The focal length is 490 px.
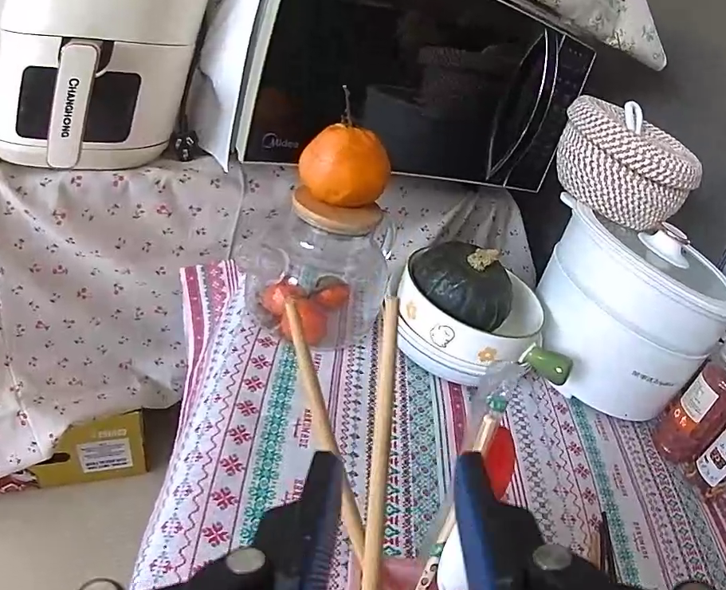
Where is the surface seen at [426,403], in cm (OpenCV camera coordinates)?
(5.7, 9.7, 43.1)

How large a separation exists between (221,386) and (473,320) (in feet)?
0.743

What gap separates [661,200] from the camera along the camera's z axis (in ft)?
1.442

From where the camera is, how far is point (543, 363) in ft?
1.434

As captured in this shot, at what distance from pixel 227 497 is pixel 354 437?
117 mm

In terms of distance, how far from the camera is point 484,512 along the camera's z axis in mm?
86

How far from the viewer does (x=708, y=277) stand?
0.461 metres

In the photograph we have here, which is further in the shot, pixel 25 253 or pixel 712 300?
pixel 25 253

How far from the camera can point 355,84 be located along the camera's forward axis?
0.476 m

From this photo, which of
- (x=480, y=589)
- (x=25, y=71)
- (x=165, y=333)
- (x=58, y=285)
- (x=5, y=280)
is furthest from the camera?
(x=165, y=333)

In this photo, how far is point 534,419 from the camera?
451 mm

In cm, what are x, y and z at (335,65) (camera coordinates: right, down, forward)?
(-3.0, -22.9, 45.2)

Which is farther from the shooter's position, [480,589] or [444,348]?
[444,348]

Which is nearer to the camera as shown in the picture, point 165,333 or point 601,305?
point 601,305

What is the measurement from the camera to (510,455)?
0.640 feet

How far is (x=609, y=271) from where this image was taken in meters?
0.425

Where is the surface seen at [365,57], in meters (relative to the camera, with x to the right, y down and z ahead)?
(-0.001, -0.244, 0.461)

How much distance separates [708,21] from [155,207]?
2.751 feet

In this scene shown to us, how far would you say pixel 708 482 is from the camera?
39.7 cm

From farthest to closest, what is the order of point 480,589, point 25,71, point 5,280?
point 5,280 > point 25,71 > point 480,589

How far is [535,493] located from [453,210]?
426 millimetres

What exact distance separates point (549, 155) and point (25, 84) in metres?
0.662

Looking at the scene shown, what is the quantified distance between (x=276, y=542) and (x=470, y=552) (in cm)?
3.7
